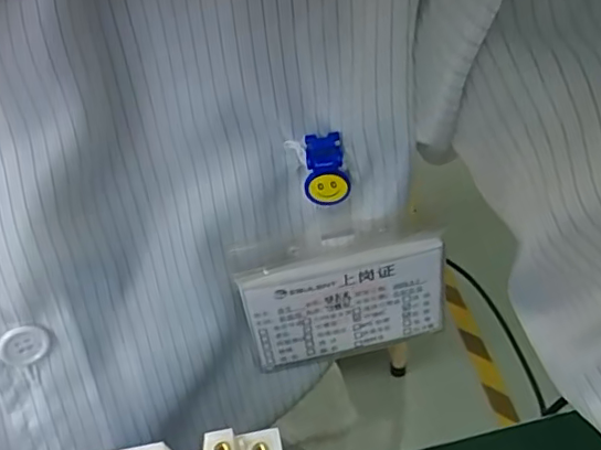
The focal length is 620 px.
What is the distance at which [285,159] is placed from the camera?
256 mm

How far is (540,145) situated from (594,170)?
19 mm

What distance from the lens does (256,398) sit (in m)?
0.317

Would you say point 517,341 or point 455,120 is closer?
point 455,120

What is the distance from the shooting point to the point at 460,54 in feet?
0.647

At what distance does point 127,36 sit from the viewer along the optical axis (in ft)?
0.730

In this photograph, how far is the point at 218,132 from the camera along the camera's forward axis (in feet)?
0.802

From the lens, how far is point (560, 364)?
238mm

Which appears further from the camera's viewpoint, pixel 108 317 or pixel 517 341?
pixel 517 341

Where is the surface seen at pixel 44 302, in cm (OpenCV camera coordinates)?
(-10.6, 3.2, 25.2)

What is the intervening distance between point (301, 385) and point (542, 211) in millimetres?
169

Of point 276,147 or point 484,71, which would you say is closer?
point 484,71

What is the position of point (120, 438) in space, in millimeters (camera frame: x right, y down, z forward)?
(-82, 97, 278)

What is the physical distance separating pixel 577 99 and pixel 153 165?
0.518ft

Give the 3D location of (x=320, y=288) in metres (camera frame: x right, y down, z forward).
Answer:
(0.009, 0.029, 0.284)

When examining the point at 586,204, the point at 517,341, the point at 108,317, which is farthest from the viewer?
the point at 517,341

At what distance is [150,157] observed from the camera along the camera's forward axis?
0.249 m

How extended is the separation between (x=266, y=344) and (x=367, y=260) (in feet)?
0.218

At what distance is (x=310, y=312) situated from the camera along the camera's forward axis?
11.49 inches

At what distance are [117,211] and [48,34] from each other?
0.082 meters

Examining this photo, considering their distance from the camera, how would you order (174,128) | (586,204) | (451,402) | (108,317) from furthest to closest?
(451,402), (108,317), (174,128), (586,204)

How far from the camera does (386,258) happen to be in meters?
0.278

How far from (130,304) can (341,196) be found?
10.6cm
